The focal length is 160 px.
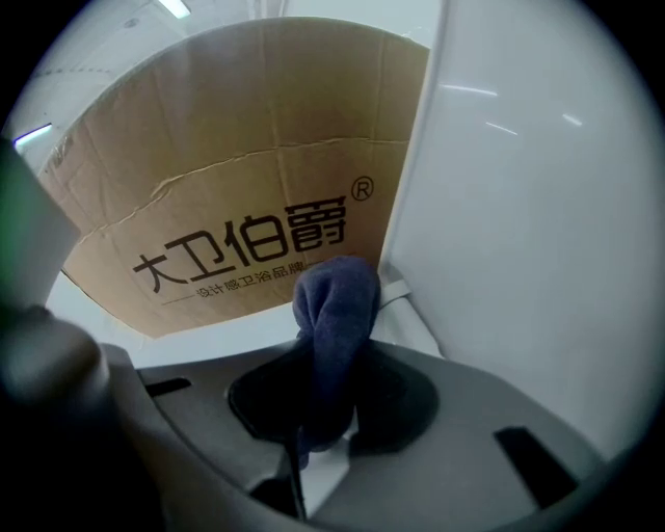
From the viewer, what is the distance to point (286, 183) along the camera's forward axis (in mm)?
155

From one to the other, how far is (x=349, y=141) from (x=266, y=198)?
11.0 centimetres

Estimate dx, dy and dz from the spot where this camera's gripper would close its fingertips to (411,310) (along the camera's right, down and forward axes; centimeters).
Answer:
(6.8, -1.4, 1.4)

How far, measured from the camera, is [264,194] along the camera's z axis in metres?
0.15

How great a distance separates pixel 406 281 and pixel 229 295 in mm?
276

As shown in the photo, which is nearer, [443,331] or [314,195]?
[443,331]

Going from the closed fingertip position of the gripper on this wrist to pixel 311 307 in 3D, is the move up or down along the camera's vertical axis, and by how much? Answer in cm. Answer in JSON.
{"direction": "up", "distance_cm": 2.3}

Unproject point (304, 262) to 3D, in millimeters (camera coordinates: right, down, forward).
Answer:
(-53, -1, 248)

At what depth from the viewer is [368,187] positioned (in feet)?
0.62

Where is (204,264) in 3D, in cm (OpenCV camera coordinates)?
(-18.9, 0.2, 18.2)

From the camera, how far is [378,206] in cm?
21.5

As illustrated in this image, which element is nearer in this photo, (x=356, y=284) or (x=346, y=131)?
(x=356, y=284)

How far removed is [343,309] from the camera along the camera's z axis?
96 millimetres

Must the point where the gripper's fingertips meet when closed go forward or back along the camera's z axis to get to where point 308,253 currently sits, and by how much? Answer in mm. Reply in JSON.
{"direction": "forward", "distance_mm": 130}

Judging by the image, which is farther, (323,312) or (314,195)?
(314,195)

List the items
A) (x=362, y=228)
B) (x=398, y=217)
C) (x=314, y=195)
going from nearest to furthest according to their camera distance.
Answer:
1. (x=398, y=217)
2. (x=314, y=195)
3. (x=362, y=228)

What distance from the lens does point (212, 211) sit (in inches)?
5.64

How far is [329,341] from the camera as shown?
3.49 inches

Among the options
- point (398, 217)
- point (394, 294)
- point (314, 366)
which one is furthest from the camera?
point (394, 294)

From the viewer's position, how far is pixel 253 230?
0.18 metres

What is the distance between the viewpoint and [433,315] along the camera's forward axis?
10.7cm

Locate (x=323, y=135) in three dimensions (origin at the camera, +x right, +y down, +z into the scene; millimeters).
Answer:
(-14, -126, 130)

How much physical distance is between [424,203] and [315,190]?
0.416ft

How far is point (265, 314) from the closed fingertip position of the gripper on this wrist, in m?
0.07

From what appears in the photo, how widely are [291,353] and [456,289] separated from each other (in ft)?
0.34

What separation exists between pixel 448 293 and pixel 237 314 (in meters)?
0.35

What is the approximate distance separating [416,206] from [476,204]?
0.126ft
